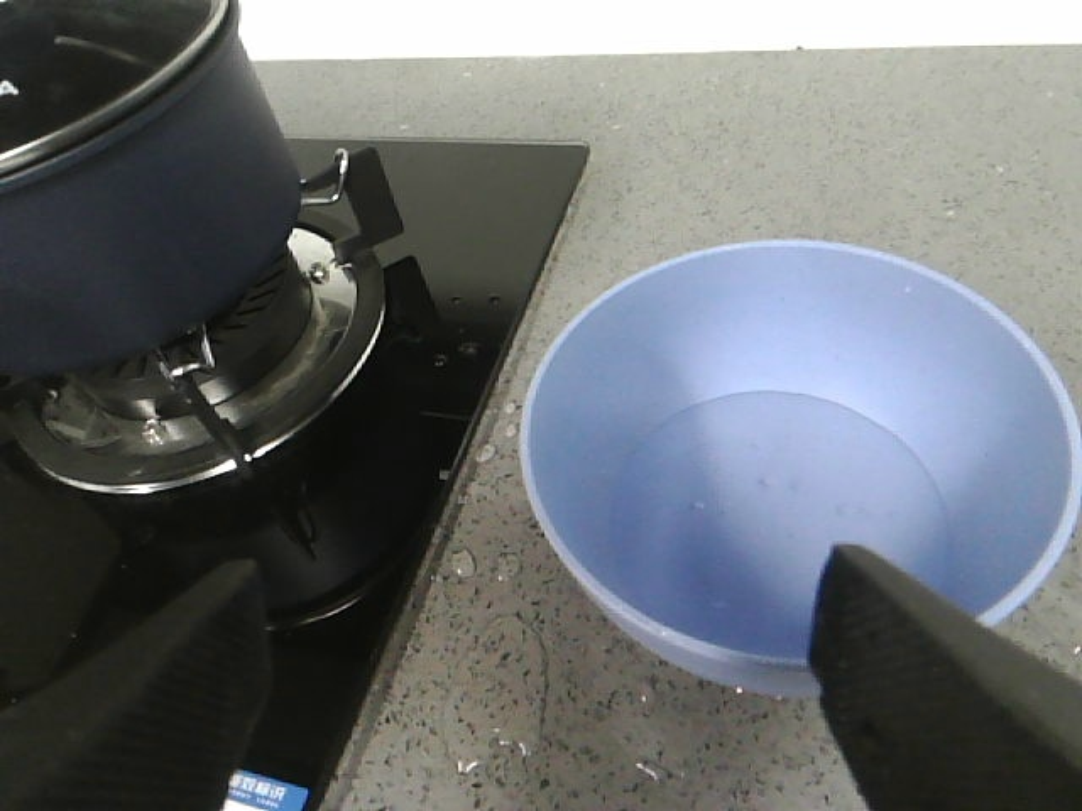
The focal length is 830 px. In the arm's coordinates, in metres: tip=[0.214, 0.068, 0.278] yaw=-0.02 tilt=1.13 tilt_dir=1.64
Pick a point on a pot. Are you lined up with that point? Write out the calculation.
Pot: pixel (153, 185)
Where the gripper would land if it went straight down: below the image
Offset right in the image ~ -0.124 m
Offset up in the image ~ 0.171 m
Image right, in the arm's axes = (cos(yaw), sin(yaw)) = (cos(-0.02), sin(-0.02)) = (1.000, -0.020)
Image up, in the arm's axes = (-sin(yaw), cos(yaw)) = (0.020, 1.000)
Move = offset right * image right + offset up * image up = -0.124 * (1.000, -0.020) + 0.171 * (0.020, 1.000) = (-0.121, 0.173) m
Goal = tip + move = (0.214, 0.068) + (-0.121, 0.173) = (0.093, 0.241) m
Distance to move = sqrt((-0.121)**2 + 0.173**2) = 0.211 m
Lined up (within 0.02 m)? 0.211 >= 0.02, so no
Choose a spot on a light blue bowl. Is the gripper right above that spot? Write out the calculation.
Light blue bowl: pixel (756, 406)
Where the gripper would land if it went straight down: below the image
Offset right in the image ~ 0.056 m
Offset up in the image ~ 0.147 m
Image right, in the arm's axes = (cos(yaw), sin(yaw)) = (cos(-0.02), sin(-0.02)) = (1.000, -0.020)
Image up, in the arm's axes = (-sin(yaw), cos(yaw)) = (0.020, 1.000)
Move = offset right * image right + offset up * image up = 0.056 * (1.000, -0.020) + 0.147 * (0.020, 1.000) = (0.059, 0.146) m
Goal = tip + move = (0.214, 0.068) + (0.059, 0.146) = (0.273, 0.214) m
Distance to move = sqrt(0.059**2 + 0.146**2) = 0.157 m
Lined up (within 0.02 m)? 0.157 >= 0.02, so no
